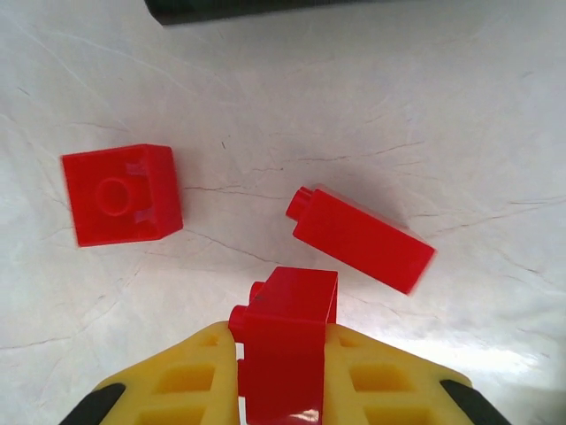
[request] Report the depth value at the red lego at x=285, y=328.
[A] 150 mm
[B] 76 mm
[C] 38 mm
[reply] B
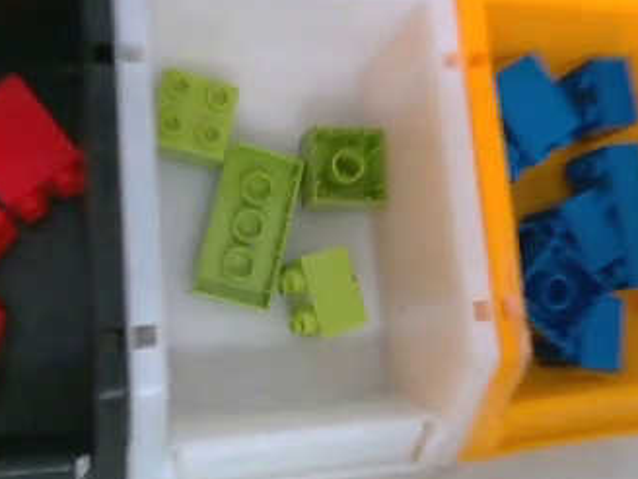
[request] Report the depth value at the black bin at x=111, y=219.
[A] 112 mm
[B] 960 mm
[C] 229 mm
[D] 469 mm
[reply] C
